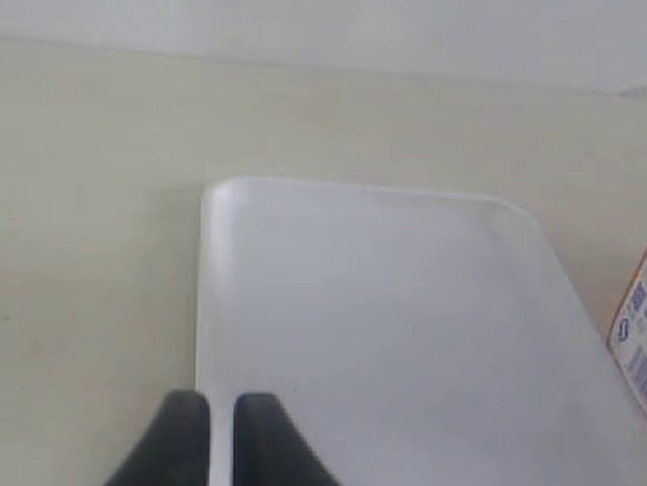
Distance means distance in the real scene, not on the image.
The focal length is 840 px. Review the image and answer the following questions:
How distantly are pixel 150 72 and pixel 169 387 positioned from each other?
0.340 meters

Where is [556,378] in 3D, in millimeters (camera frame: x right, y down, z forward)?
(109, 64, 414)

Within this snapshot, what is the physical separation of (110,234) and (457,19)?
34.7cm

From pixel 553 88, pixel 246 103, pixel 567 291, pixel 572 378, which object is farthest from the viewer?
pixel 553 88

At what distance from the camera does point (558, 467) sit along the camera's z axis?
1.208 feet

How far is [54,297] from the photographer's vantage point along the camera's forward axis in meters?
0.406

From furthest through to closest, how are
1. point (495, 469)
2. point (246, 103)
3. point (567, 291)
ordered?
1. point (246, 103)
2. point (567, 291)
3. point (495, 469)

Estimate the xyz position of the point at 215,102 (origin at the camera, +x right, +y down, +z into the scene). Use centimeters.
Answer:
(-7.9, -10.3, 61.5)

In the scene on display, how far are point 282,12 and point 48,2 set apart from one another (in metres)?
0.179

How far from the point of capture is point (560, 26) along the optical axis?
0.679 m

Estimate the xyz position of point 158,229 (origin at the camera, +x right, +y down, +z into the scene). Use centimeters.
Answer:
(-9.3, -0.8, 46.9)

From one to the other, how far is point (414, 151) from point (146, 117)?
18.7cm

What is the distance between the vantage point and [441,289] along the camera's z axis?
0.458 m

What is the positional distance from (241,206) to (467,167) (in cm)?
17.5

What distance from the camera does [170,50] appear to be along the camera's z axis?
66.6 cm

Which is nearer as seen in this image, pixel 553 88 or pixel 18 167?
pixel 18 167

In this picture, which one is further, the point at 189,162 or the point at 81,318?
the point at 189,162

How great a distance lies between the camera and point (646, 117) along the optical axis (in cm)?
70.1

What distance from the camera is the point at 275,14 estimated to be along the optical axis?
2.149 feet

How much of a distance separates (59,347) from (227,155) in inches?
8.36

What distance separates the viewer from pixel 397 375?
15.66 inches

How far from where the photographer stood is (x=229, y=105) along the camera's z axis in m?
0.615

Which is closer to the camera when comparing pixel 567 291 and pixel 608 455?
pixel 608 455
